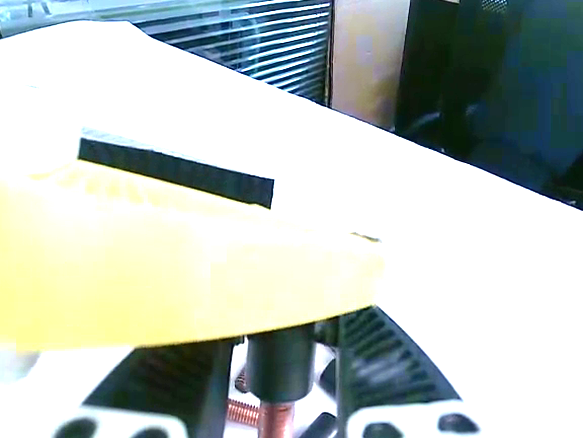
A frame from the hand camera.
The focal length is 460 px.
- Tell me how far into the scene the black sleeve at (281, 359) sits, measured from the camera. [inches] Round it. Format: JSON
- {"value_in": 5}
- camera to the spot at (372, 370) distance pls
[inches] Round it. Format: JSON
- {"value_in": 4}
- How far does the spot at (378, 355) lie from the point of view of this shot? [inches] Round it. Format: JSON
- {"value_in": 4}
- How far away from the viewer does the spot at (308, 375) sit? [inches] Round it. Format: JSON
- {"value_in": 5}
